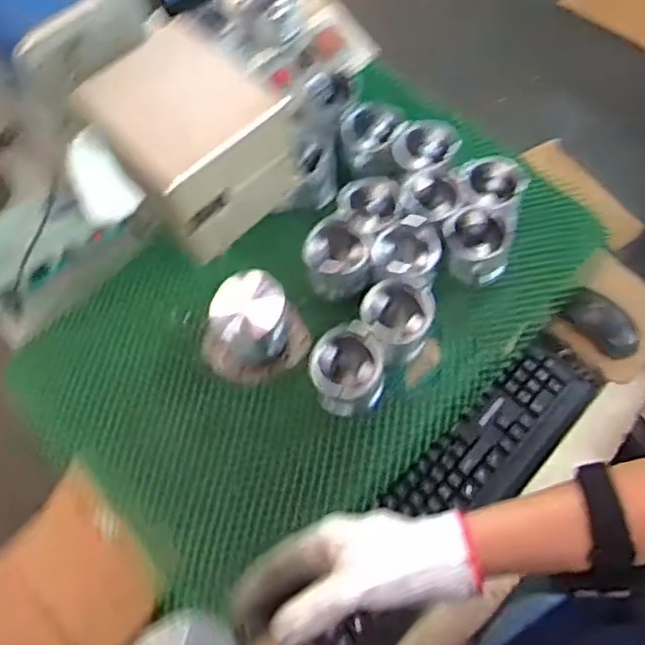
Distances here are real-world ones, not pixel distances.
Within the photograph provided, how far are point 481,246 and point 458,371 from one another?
151mm

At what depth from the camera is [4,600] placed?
4.703ft

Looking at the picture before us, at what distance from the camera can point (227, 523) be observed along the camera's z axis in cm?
74.9

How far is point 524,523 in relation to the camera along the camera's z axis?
1.530 ft

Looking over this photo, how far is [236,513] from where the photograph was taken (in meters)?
0.752

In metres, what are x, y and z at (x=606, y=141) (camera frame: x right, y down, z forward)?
(0.687, -0.437, 1.579)

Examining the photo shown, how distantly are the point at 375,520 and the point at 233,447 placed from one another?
321 mm

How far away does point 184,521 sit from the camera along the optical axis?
75.2cm

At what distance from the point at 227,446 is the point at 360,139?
1.425ft

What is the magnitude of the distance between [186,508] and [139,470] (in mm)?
67

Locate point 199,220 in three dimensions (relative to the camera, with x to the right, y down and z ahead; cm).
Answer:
(-8.3, -6.9, 45.0)

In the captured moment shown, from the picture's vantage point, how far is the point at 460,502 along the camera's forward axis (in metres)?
0.822

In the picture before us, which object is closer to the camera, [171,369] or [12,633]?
[171,369]

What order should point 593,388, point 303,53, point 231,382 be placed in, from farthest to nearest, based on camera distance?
point 303,53, point 593,388, point 231,382

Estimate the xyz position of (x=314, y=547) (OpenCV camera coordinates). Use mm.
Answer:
(-5, 150, 470)

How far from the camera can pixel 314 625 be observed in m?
0.427

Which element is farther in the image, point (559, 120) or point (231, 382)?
point (559, 120)

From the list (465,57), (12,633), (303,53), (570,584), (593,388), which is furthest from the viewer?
(465,57)

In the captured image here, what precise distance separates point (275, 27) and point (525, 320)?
0.558 meters

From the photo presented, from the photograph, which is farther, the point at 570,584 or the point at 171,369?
the point at 171,369

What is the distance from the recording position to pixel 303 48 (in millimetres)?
984

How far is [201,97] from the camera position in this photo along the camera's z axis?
0.435 m

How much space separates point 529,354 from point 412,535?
0.471 metres
